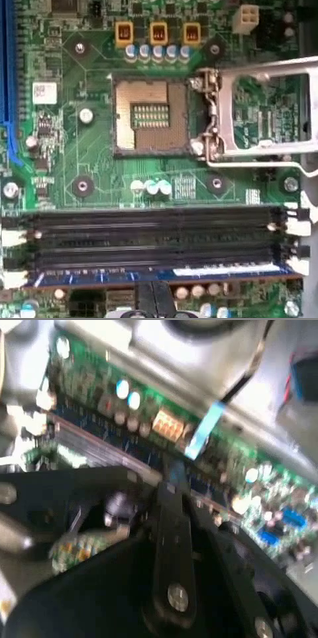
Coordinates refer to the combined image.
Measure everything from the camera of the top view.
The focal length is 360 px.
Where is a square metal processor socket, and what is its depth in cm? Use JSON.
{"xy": [150, 114], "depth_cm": 19.8}
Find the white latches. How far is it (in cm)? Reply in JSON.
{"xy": [14, 280], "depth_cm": 17.9}
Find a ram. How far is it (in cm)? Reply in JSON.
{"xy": [162, 273], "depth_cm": 18.6}
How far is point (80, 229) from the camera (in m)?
0.193
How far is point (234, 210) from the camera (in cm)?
19.8
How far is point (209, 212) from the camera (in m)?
0.198
